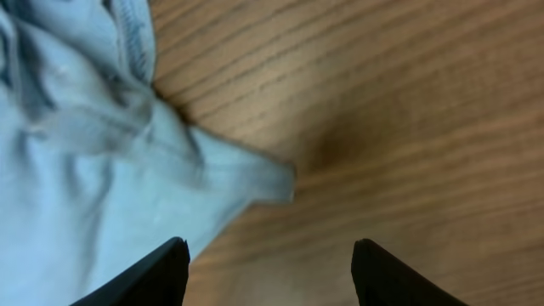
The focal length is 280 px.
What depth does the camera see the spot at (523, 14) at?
12.6 centimeters
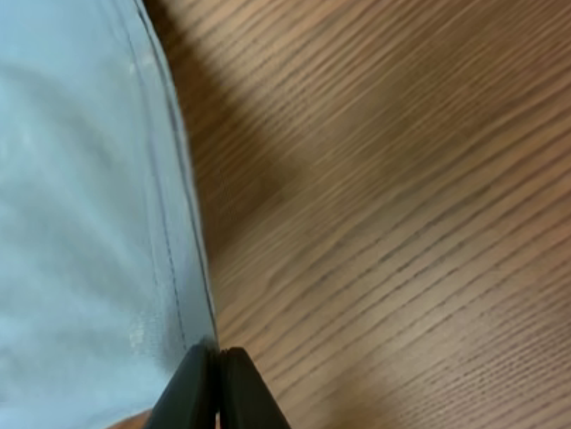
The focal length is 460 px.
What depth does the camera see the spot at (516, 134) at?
25.4 centimeters
